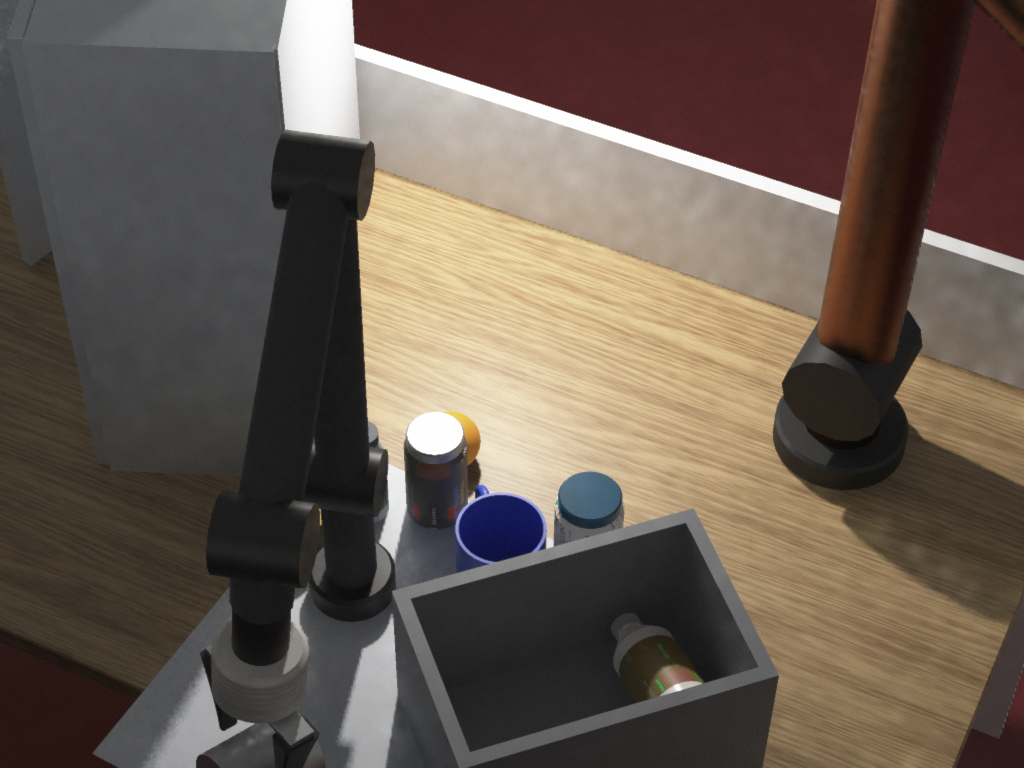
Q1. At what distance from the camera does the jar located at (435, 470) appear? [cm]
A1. 217

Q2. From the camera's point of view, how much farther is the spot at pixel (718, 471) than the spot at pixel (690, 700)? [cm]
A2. 39

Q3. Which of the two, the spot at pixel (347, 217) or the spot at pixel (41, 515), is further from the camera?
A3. spot at pixel (41, 515)

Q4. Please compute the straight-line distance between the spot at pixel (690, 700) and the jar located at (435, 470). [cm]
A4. 40

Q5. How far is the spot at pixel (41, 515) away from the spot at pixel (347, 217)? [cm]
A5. 67

